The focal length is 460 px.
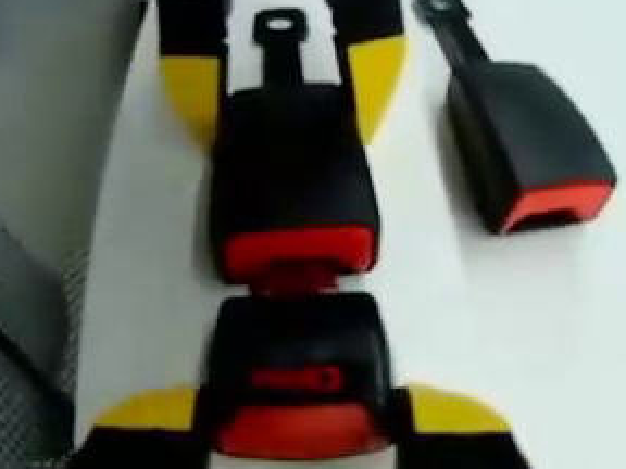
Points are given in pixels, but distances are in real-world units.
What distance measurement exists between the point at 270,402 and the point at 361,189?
0.066 meters

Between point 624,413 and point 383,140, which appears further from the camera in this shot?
point 383,140

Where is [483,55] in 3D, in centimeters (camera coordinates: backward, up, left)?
(-19.6, 8.3, -8.2)

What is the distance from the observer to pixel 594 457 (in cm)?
12.2

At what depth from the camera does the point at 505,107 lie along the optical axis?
0.154 meters

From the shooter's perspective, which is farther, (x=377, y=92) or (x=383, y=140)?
(x=383, y=140)

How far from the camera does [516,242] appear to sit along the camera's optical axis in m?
0.160

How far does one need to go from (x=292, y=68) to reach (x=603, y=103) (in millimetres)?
160

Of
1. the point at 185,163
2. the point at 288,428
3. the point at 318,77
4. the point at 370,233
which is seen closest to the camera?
the point at 288,428

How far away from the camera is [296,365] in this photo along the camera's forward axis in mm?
117

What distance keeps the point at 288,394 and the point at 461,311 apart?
6.8 cm

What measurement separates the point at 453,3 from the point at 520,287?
0.162m

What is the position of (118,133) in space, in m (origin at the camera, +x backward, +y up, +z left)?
(-0.185, 0.043, 0.085)

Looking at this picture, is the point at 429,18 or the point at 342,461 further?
the point at 429,18

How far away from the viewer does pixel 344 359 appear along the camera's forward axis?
0.118 metres

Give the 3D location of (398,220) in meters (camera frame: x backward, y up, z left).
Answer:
(-0.165, 0.005, -0.031)

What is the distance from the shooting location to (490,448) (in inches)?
3.14

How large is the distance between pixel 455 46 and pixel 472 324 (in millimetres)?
132

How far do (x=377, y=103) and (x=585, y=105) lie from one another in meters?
0.122

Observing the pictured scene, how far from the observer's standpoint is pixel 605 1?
0.812 ft

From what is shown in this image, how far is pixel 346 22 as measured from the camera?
135 mm

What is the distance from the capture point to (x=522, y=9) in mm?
233

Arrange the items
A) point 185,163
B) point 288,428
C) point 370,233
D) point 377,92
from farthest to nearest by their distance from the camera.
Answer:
point 185,163 → point 377,92 → point 370,233 → point 288,428
